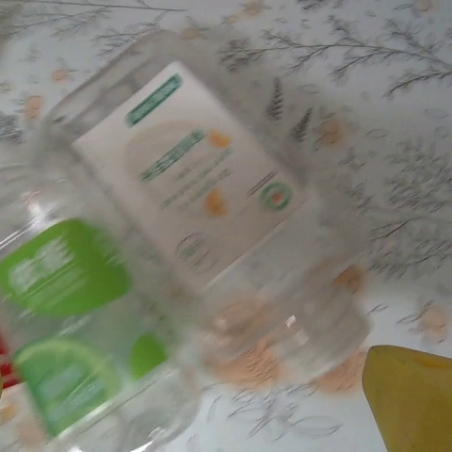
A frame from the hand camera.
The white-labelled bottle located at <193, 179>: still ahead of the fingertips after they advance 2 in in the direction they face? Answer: yes
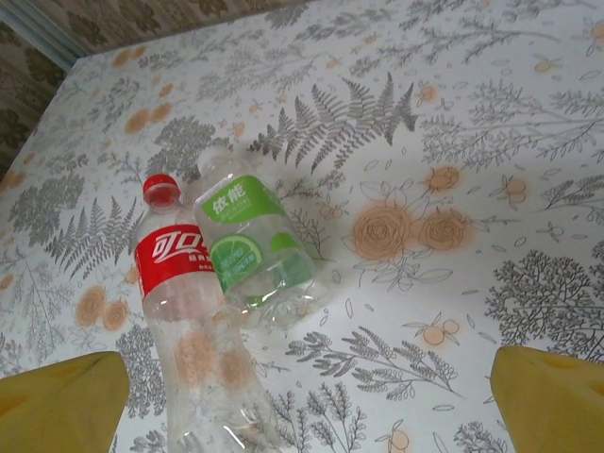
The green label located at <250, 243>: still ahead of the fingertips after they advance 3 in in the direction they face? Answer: yes
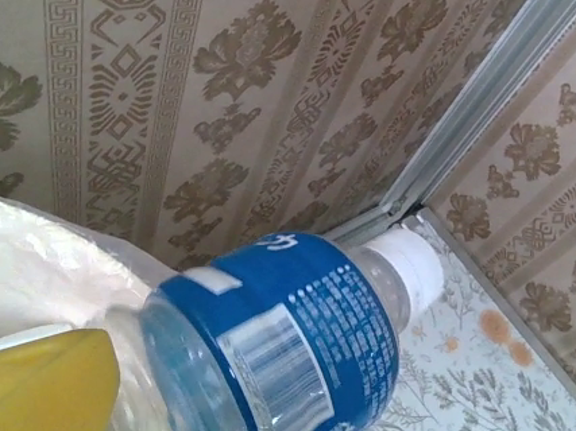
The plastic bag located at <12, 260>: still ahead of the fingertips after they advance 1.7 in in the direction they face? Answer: yes
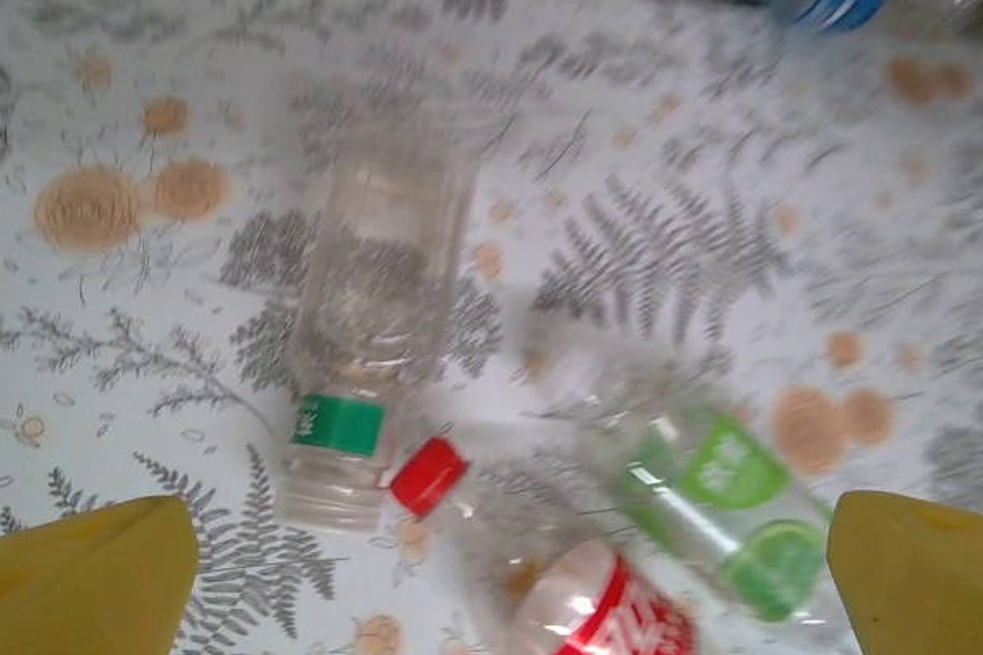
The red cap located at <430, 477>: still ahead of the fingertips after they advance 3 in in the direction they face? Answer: yes
